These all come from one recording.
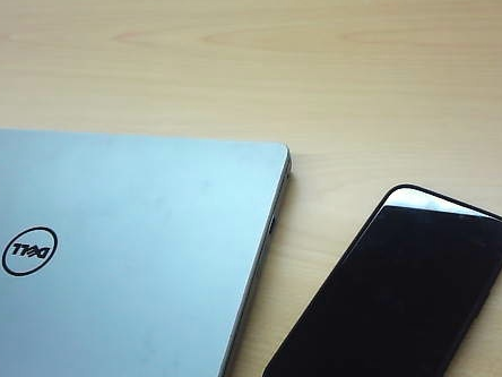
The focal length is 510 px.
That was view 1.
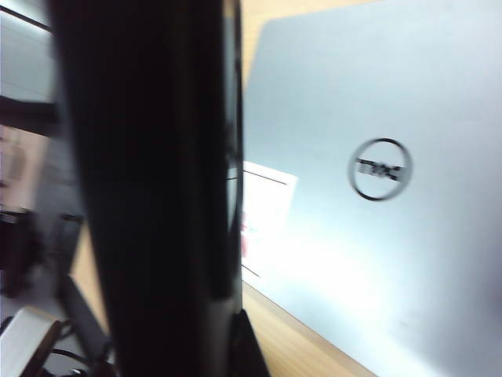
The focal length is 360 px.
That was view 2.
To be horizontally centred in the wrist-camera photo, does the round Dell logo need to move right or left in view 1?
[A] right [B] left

[A] right

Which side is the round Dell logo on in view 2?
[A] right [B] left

[A] right

